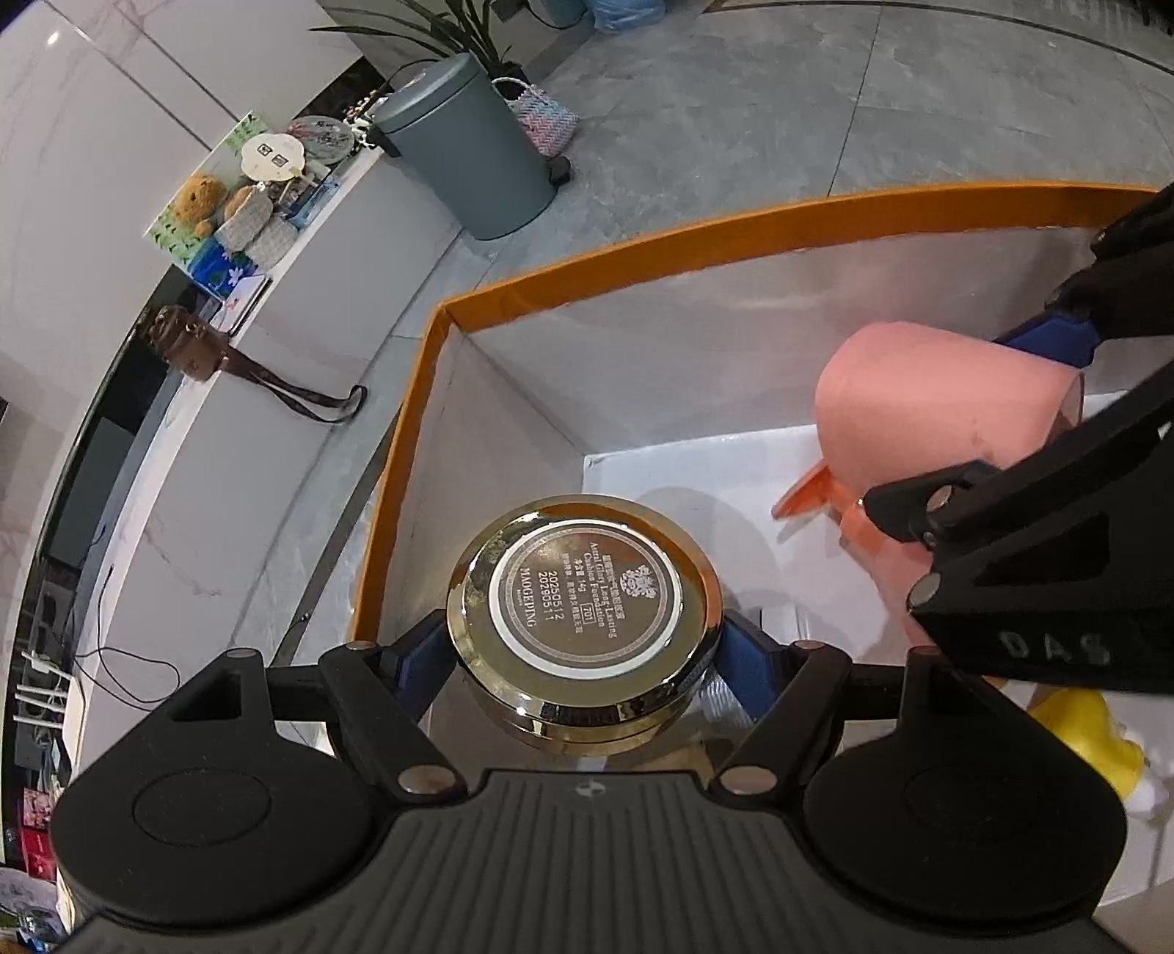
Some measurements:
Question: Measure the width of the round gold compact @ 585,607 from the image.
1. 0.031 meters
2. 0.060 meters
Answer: 2.

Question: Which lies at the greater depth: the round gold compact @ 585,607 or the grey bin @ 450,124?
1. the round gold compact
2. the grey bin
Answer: 2.

